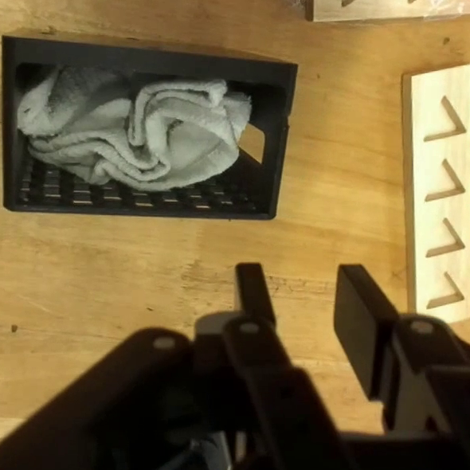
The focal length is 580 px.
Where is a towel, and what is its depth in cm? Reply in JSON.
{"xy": [154, 142], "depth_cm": 30.1}
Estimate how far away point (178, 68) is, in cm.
26.2
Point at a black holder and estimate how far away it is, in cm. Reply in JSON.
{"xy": [239, 194], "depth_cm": 32.2}
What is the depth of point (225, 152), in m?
0.308
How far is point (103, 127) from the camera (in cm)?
31.2
